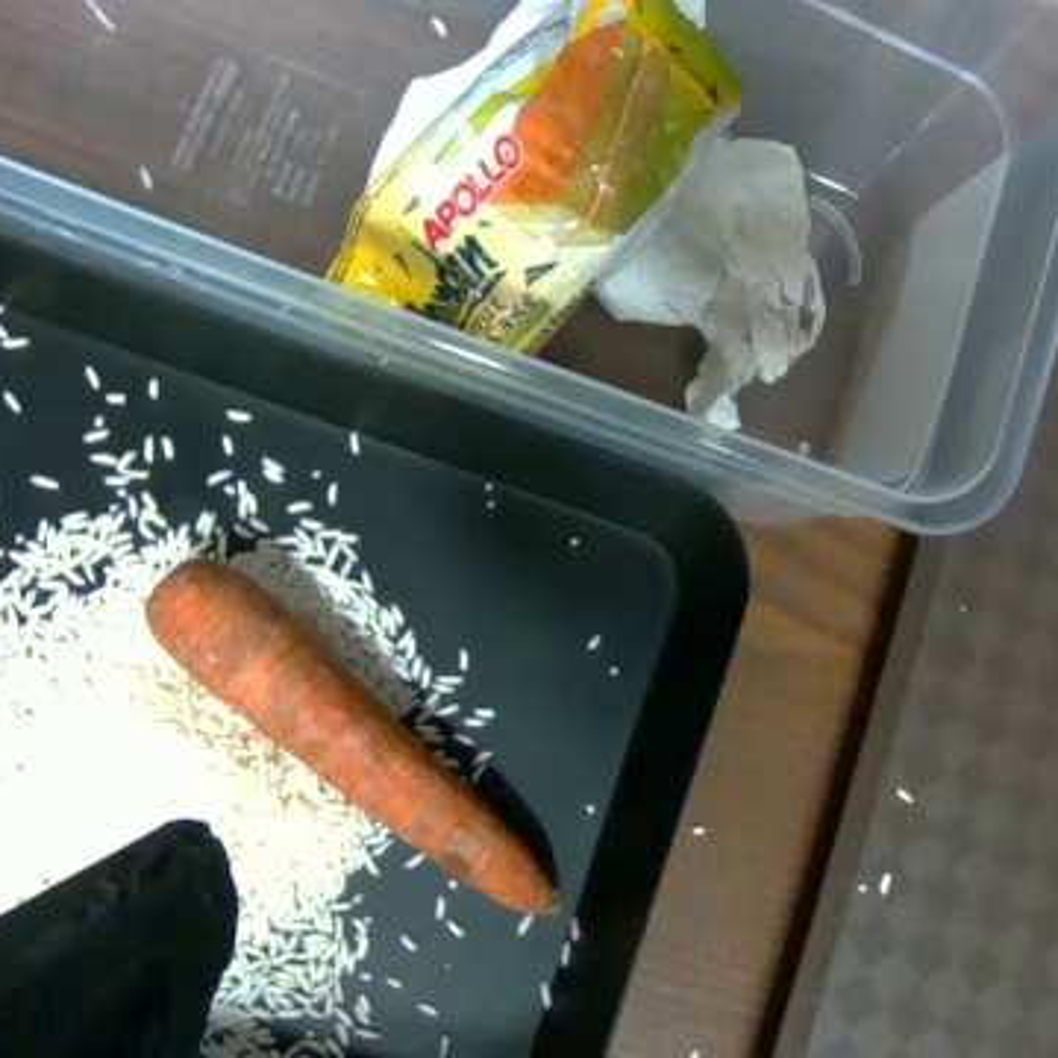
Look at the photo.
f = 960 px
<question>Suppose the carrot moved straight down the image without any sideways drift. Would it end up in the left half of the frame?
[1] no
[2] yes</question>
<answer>2</answer>
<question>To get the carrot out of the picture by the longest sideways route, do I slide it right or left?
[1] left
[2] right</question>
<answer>2</answer>
